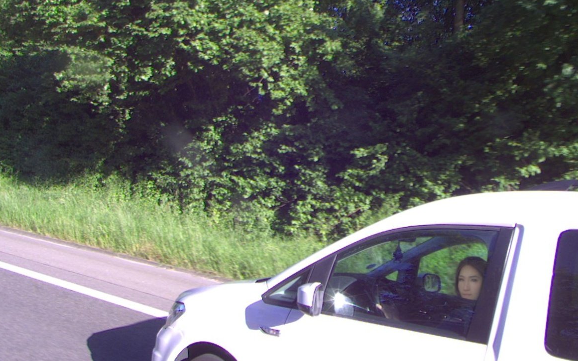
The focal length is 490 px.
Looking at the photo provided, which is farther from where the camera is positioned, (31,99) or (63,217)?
(31,99)

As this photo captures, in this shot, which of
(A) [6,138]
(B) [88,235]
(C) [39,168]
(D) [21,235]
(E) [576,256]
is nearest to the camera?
(E) [576,256]

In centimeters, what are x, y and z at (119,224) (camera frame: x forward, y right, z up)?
(1215, -418, -104)

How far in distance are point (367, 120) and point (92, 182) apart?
34.9ft

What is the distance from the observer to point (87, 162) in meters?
18.7

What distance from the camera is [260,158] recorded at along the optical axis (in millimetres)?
14036

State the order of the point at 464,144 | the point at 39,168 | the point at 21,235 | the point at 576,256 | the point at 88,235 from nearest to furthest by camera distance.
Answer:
the point at 576,256
the point at 464,144
the point at 88,235
the point at 21,235
the point at 39,168

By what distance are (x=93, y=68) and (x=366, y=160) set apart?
7593 millimetres

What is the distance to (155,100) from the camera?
1735 cm

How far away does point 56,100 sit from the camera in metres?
19.9

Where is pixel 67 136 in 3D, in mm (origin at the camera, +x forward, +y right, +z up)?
(19321, -8542, 1619)

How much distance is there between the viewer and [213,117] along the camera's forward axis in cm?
1635

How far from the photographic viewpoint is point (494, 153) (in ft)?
35.0

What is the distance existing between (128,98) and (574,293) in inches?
652

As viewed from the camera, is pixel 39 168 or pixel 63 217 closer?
pixel 63 217

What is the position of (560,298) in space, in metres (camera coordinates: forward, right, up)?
(2.03, 1.15, -0.48)

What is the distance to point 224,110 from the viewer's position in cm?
1619

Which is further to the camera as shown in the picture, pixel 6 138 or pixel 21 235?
pixel 6 138

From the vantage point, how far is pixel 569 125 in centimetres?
989

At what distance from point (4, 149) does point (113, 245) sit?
1323cm

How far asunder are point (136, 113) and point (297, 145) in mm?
8020

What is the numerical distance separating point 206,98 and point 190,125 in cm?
156

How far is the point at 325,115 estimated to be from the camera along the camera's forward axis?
1274cm
